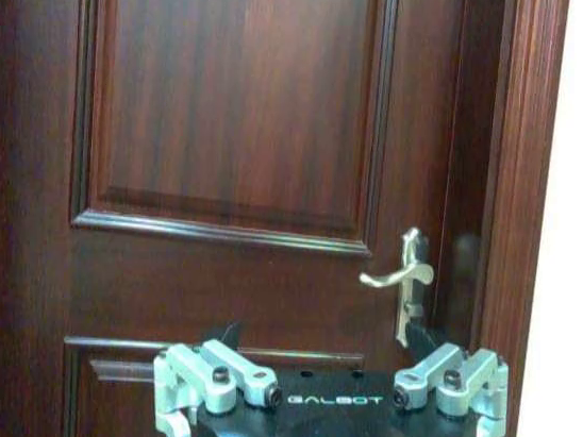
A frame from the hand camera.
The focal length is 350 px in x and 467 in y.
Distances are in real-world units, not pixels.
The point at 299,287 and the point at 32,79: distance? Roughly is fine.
Close to 41 cm.
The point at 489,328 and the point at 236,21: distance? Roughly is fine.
Close to 47 cm.
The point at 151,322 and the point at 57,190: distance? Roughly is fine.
Close to 18 cm.
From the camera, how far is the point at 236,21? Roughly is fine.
About 49 cm.
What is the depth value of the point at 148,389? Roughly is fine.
Somewhere near 51 cm.
